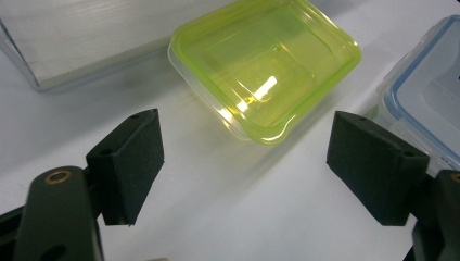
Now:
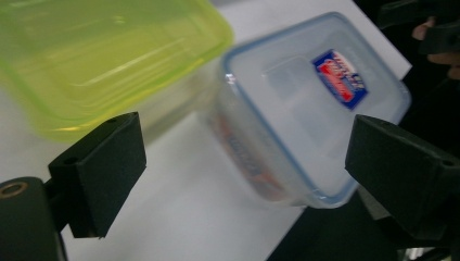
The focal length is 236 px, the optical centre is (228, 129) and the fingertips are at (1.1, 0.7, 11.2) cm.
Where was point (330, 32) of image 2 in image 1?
[457, 39]
